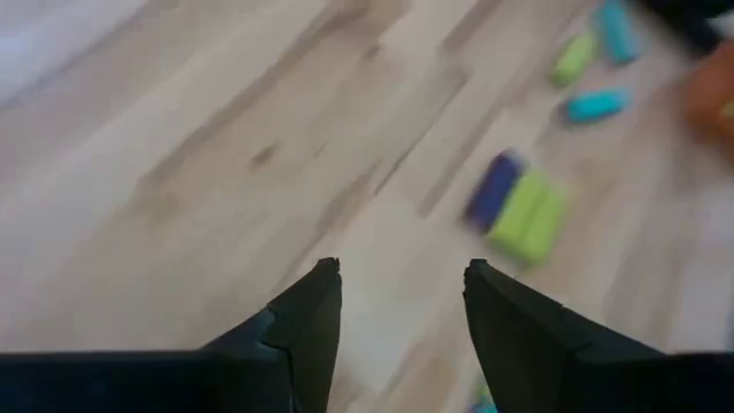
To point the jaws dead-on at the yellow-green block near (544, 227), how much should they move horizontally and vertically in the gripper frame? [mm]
139mm right / 67mm down.

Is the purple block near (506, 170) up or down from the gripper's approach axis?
Down.

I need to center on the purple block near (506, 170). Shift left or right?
Right.

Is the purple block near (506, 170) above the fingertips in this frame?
Yes.

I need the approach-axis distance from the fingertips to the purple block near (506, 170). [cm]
Roughly 22.0cm.

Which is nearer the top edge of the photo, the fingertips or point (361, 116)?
Point (361, 116).

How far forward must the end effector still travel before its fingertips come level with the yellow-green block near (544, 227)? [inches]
Roughly 7.8in.

